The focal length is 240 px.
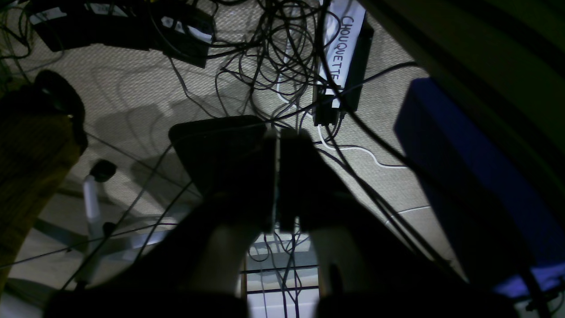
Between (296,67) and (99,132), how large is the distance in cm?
65.0

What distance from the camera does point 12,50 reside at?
23.61 inches

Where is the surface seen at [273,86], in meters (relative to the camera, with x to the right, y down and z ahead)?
(-0.024, -0.205, 0.691)

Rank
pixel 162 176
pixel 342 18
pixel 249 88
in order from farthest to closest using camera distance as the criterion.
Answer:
pixel 162 176
pixel 249 88
pixel 342 18

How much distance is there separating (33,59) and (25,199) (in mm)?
351

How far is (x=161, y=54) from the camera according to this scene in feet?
2.068

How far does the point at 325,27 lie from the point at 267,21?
139 millimetres

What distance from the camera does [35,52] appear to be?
0.607 meters

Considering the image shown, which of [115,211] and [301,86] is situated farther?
[115,211]

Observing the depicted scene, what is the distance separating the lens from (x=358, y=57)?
0.613 metres

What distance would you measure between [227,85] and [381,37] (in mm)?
430

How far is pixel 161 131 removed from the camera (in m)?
0.789

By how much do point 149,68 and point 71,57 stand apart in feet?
0.610

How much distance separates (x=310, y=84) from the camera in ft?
2.250

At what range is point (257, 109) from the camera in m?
0.741

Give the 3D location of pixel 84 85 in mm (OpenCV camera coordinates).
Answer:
(-545, -201, 675)

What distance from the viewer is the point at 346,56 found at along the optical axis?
0.598m

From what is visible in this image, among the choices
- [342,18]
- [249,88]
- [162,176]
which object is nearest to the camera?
[342,18]

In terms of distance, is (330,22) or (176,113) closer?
(330,22)

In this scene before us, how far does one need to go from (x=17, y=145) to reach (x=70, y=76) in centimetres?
21.3

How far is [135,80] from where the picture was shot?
0.675 m

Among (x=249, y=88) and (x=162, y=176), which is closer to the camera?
(x=249, y=88)

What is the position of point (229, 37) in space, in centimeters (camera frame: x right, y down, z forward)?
(-12.9, -29.9, 60.2)
